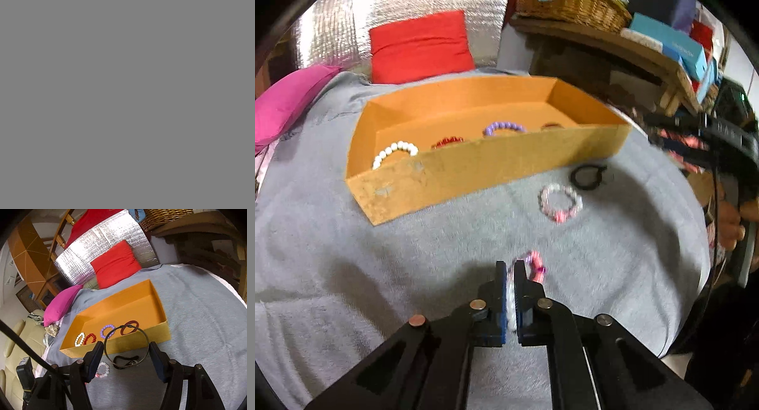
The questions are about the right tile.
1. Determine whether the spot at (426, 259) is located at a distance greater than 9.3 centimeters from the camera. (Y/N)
Y
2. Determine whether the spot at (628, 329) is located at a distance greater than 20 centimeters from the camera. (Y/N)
N
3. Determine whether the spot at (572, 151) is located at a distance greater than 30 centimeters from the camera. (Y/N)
N
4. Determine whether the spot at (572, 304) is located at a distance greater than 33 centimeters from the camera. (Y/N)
N
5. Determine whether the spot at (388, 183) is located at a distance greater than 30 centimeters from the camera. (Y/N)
N
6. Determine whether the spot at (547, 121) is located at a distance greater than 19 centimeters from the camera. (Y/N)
Y
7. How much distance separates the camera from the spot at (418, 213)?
17.1 centimeters
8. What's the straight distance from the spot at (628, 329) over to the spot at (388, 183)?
23.9 centimeters
